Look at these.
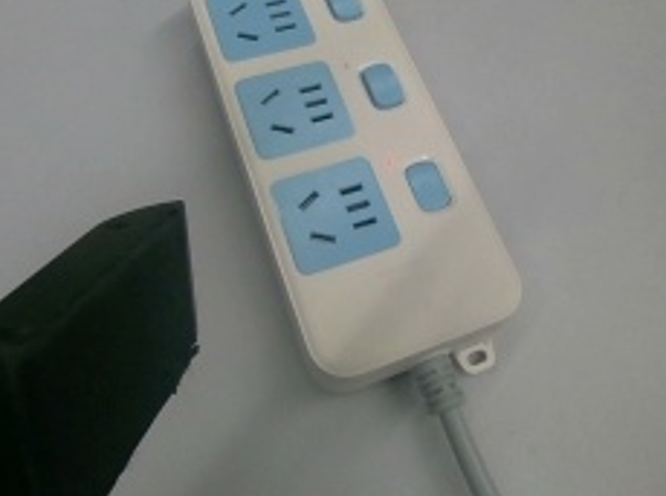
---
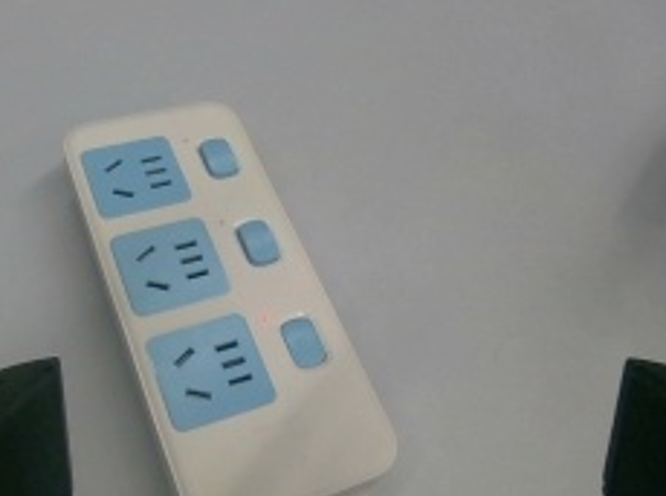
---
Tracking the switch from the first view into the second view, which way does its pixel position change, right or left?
left
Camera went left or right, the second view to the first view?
left
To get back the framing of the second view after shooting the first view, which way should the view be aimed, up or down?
up
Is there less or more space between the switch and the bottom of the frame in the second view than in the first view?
less
